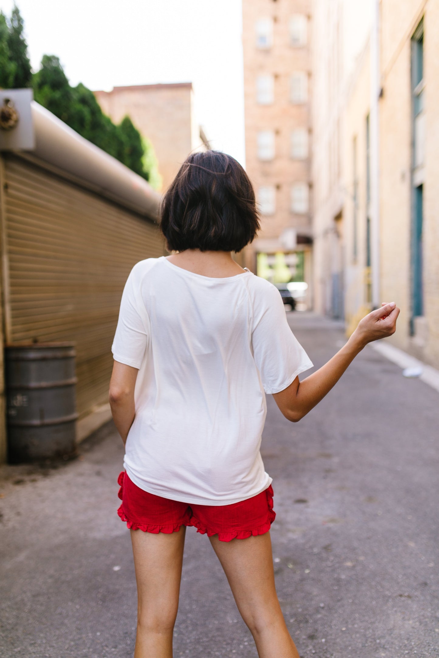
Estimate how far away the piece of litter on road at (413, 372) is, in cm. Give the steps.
Opposite edges: (402, 372), (422, 371)
True size ≈ 32.2 cm
Size in pixels = √((422 - 402)² + (372 - 371)²) = 20 px
Focal length ≈ 580 px
Depth = focal length · true size / size in pixels = 580 · 32.2 / 20 = 933.8 cm
